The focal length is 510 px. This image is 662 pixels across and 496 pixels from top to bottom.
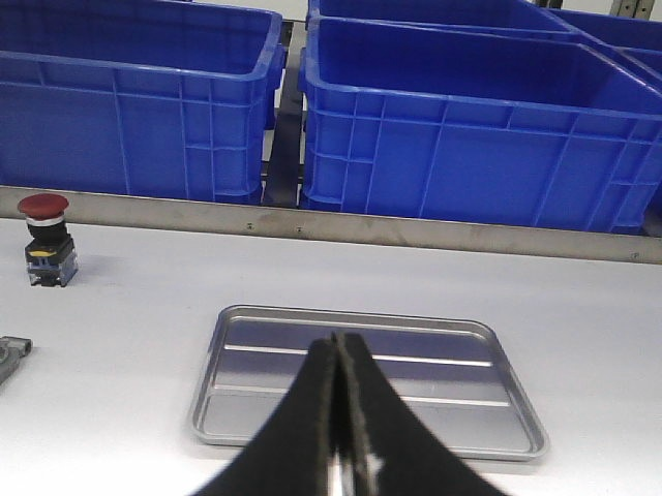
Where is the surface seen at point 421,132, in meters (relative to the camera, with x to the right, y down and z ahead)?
(0.098, -0.109, 0.535)

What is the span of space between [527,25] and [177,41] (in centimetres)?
64.3

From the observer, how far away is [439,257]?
0.578 metres

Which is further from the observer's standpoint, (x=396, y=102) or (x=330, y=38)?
(x=330, y=38)

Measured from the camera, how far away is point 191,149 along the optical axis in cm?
54.3

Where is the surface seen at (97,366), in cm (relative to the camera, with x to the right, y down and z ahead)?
(-16.8, 9.5, 37.5)

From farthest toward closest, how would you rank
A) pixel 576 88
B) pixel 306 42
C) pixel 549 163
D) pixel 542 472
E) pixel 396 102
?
pixel 576 88 → pixel 306 42 → pixel 549 163 → pixel 396 102 → pixel 542 472

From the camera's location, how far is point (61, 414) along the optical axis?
33.3cm

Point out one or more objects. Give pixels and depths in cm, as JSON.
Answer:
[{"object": "tray", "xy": [258, 409], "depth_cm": 34.8}]

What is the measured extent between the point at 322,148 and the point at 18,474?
38.6 cm

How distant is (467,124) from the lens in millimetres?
529

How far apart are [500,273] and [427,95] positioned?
20.7 cm

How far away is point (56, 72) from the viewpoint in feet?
1.626

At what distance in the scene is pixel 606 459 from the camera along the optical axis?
34.2 cm

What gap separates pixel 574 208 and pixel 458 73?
310 mm

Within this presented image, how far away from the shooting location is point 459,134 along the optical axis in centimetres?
53.6

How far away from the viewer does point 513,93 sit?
2.637 feet

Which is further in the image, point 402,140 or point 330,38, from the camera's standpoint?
point 330,38
